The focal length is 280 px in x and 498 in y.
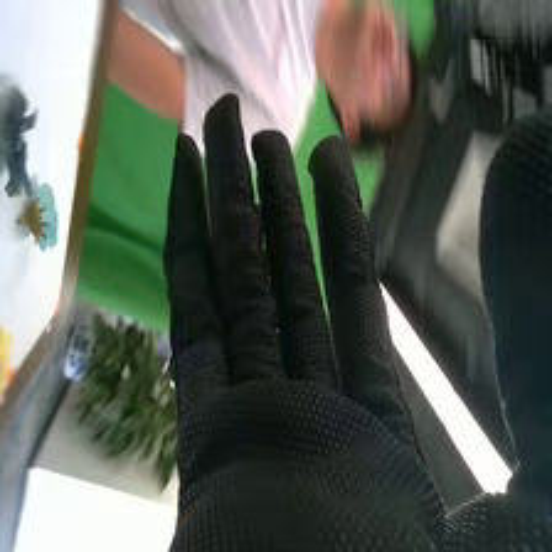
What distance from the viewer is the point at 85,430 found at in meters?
2.37

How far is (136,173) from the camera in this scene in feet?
3.33

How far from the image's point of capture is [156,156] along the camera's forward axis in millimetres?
1024

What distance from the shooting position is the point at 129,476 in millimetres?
2367

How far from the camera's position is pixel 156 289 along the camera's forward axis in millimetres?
1151

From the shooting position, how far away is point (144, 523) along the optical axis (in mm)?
2325

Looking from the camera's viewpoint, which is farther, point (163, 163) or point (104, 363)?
point (104, 363)

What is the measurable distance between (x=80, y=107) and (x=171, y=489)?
2600mm

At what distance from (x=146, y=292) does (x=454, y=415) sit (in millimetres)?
1271

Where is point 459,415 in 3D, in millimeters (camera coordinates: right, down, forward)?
(714, 314, 1091)

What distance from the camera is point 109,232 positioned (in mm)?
1040

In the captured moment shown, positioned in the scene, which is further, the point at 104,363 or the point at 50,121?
the point at 104,363

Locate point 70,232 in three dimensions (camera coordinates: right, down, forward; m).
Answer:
(-0.279, -0.031, 0.369)

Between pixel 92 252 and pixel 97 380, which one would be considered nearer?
pixel 92 252

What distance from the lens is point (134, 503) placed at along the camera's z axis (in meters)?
2.31

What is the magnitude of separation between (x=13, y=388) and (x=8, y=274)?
0.369 ft

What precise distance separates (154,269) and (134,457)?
1.77m

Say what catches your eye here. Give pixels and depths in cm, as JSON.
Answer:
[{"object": "blue flower", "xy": [43, 215], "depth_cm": 26.1}]
